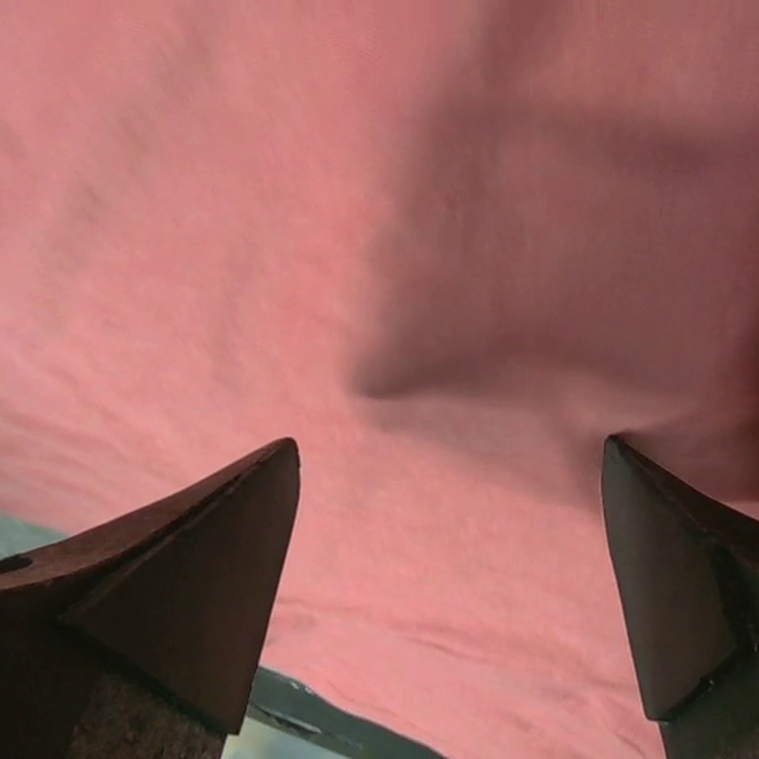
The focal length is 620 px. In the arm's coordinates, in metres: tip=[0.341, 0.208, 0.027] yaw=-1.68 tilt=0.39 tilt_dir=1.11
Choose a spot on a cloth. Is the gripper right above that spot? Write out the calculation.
Cloth: at (445, 244)
Going straight down, the gripper lands at: (468, 415)
Error right in the image ≈ -0.004 m
Error up in the image ≈ 0.049 m
Image right, in the arm's axes = (cos(yaw), sin(yaw)) = (cos(-1.68), sin(-1.68)) = (-0.109, -0.994)
Image up, in the arm's axes = (-sin(yaw), cos(yaw)) = (0.994, -0.109)
Move = error right × image right + error up × image up = -0.004 × (-0.109, -0.994) + 0.049 × (0.994, -0.109) = (0.049, -0.001) m
New position = tip + move = (0.341, 0.208) + (0.049, -0.001) = (0.390, 0.207) m
Distance to move = √(0.049² + (-0.001)²) = 0.049 m
Lined up (within 0.02 m)? 0.049 ≥ 0.02, so no
